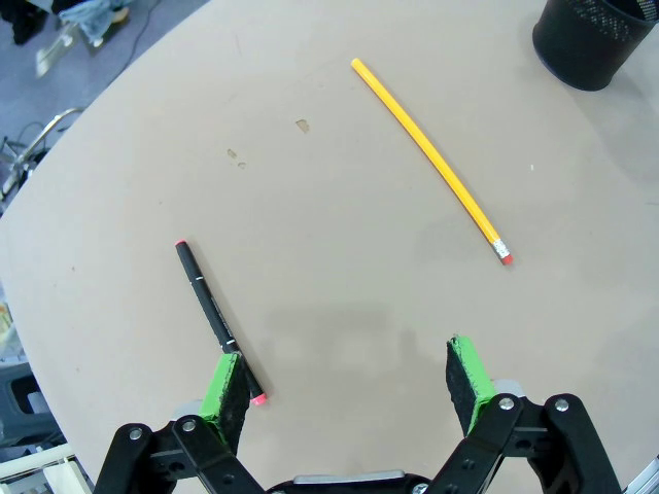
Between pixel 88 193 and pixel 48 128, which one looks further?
pixel 48 128

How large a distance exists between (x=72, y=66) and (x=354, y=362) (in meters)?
2.198

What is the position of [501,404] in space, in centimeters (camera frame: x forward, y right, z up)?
(9.0, 4.8, -4.2)

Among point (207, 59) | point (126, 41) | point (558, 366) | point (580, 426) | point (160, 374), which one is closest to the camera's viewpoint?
point (580, 426)

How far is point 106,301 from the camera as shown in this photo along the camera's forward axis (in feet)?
0.926

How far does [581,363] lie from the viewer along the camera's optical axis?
0.706 ft

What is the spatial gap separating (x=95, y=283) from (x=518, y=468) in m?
0.375

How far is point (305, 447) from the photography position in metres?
0.243

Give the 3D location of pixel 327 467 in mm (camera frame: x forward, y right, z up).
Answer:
(238, -1, -155)

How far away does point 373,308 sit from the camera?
0.805ft

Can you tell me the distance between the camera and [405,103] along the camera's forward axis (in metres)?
0.256

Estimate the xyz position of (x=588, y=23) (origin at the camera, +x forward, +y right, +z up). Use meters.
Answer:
(0.169, 0.172, 0.152)

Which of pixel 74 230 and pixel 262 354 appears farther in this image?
pixel 74 230

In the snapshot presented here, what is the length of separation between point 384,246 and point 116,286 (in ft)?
0.730

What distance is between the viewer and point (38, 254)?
304mm

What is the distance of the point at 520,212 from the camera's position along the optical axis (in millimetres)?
234

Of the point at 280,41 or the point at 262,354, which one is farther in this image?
the point at 280,41

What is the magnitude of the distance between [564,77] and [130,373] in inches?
16.92

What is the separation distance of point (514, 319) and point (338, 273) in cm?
12.5

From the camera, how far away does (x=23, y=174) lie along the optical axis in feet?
4.266

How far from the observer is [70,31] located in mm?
1565

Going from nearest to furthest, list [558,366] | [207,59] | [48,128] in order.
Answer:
[558,366] → [207,59] → [48,128]

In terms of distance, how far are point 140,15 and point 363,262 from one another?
197.5 centimetres
